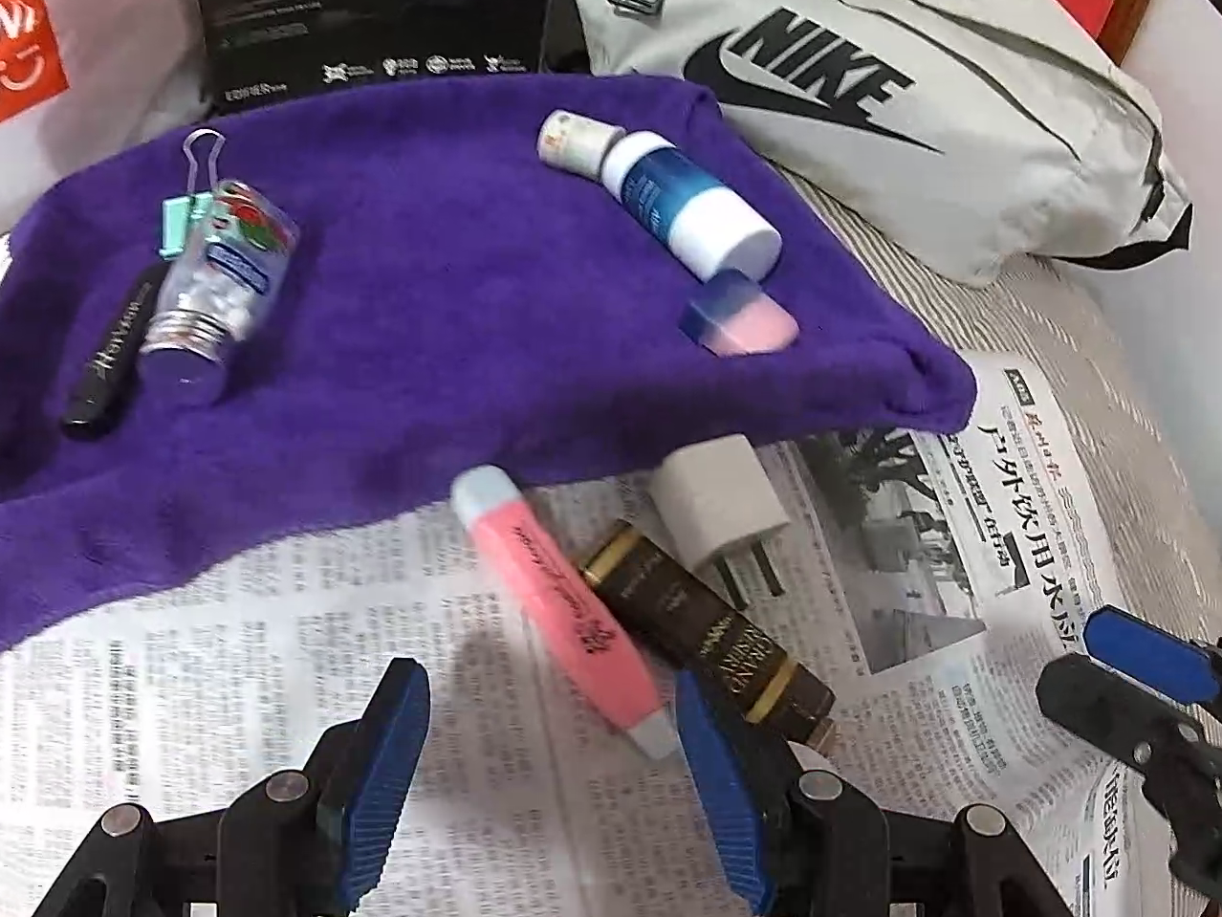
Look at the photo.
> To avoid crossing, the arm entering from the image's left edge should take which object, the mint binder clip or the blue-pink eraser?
The mint binder clip.
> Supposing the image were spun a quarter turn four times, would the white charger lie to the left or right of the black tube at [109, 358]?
Right.
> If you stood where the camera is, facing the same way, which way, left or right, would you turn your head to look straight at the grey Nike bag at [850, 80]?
Right.
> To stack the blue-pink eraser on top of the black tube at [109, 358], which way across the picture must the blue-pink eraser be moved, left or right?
Left.
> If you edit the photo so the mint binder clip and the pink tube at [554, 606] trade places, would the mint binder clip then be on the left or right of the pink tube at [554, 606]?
Right.
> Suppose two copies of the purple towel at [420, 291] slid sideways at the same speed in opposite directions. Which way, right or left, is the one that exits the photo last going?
Right.
